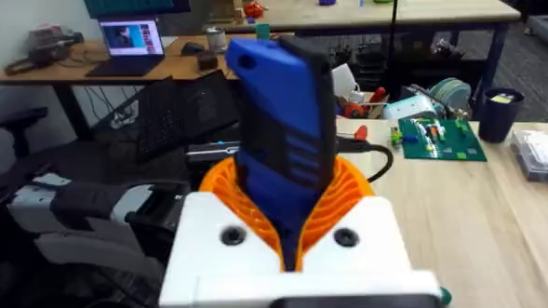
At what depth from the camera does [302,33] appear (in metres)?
2.105

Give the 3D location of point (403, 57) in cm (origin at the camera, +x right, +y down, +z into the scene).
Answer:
(88.8, -66.6, 230.5)

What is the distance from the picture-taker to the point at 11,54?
6.775 ft

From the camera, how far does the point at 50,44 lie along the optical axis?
202.6cm

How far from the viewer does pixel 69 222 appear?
417 millimetres

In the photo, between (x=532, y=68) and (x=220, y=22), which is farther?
(x=532, y=68)

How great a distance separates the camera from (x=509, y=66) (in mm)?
3001

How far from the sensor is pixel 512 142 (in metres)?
0.710

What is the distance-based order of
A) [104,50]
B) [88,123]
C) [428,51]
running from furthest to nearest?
[88,123] → [428,51] → [104,50]

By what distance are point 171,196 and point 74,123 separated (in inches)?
94.03

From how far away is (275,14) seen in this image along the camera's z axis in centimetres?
234.1

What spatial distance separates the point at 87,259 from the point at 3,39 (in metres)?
2.215

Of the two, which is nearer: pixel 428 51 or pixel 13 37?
pixel 13 37

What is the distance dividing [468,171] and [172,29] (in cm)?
212.6

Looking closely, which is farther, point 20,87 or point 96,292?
point 20,87

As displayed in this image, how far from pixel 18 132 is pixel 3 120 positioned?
0.077 metres

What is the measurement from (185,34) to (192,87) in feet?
4.564

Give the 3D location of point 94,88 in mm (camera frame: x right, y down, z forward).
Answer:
(-1460, -532, 2783)

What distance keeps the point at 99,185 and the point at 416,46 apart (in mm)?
2506

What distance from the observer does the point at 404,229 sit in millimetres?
567

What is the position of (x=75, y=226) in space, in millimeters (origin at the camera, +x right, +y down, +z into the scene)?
(-241, 88, 420)

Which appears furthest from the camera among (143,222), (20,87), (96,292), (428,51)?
(428,51)

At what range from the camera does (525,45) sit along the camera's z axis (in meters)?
3.363
